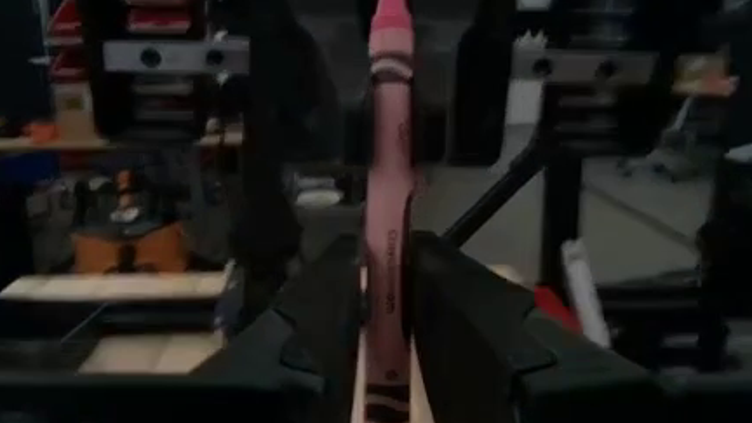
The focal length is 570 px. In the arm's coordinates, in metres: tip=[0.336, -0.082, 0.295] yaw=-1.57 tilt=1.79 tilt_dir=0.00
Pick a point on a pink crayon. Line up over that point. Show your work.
Pink crayon: at (392, 180)
Where the gripper would land: (395, 263)
Gap right in the picture ≈ -0.001 m
Gap up in the picture ≈ -0.004 m
Picture right, in the arm's axes = (cos(yaw), sin(yaw)) = (cos(-1.57), sin(-1.57)) = (0.001, -1.000)
Picture up, in the arm's axes = (-sin(yaw), cos(yaw)) = (1.000, 0.001)
Move = gap right × picture right + gap up × picture up = -0.001 × (0.001, -1.000) + (-0.004) × (1.000, 0.001) = (-0.004, 0.001) m
Goal = tip + move = (0.336, -0.082) + (-0.004, 0.001) = (0.332, -0.081) m
Distance to move = √((-0.004)² + 0.001²) = 0.004 m
Lined up before moving (within 0.02 m)? 0.004 < 0.02, so yes
